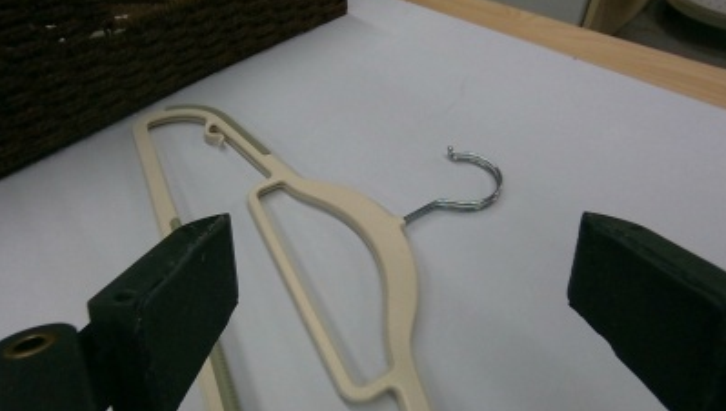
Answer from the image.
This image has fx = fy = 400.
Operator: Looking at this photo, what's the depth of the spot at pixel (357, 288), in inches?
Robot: 8.5
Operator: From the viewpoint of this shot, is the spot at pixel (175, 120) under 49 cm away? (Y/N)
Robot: Y
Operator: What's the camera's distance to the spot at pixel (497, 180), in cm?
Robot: 25.6
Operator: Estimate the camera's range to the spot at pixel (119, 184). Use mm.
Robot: 288
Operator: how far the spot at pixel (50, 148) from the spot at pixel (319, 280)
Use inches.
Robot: 10.0
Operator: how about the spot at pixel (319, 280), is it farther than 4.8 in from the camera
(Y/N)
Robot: Y
